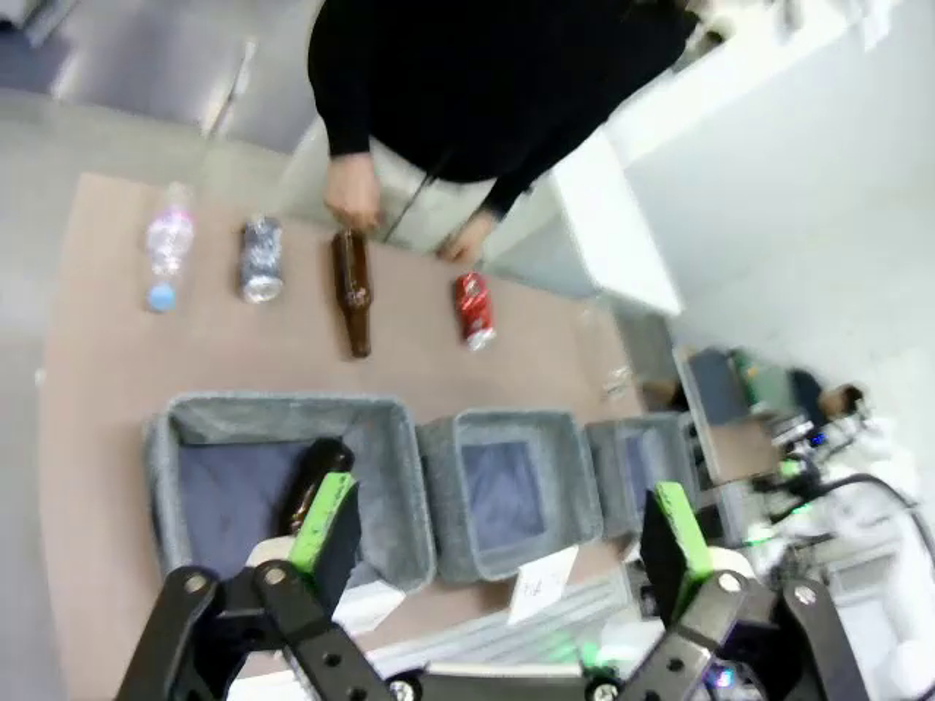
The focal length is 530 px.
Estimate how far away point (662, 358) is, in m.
3.397
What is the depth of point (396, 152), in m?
0.841
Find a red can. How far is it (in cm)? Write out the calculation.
Position in the image: (472, 292)
Opposite edges: (468, 273), (481, 348)
Size in pixels = sqrt((481 - 468)^2 + (348 - 273)^2) = 76 px
True size: about 13.5 cm
Distance from the camera = focal length * true size / size in pixels = 530 * 13.5 / 76 = 94.1 cm
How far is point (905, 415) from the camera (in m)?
2.391
